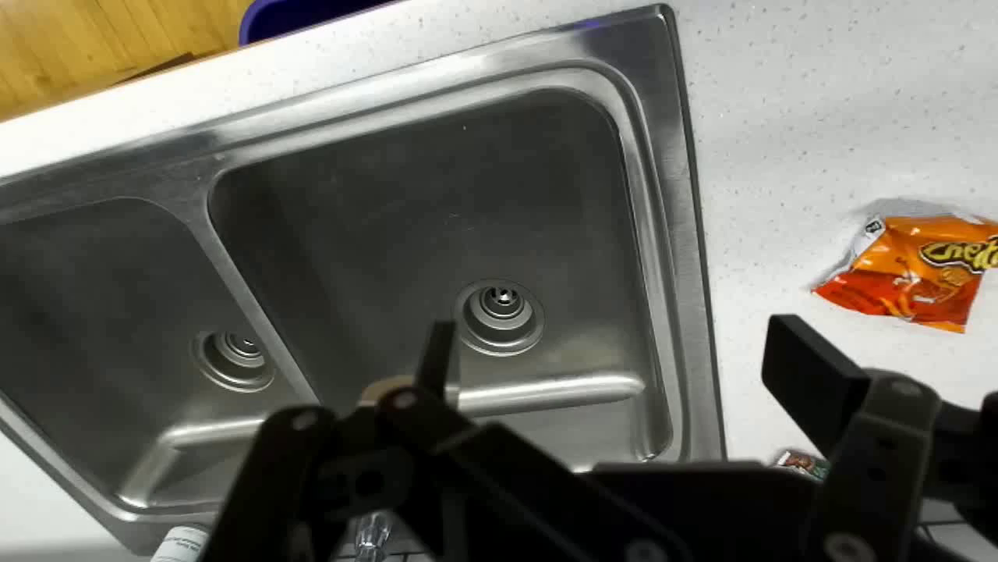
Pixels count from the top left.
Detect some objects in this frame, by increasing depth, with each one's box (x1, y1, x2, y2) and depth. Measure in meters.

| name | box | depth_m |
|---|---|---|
| orange Cheetos bag | [814, 215, 998, 333] | 0.413 |
| stainless steel sink | [0, 7, 723, 553] | 0.723 |

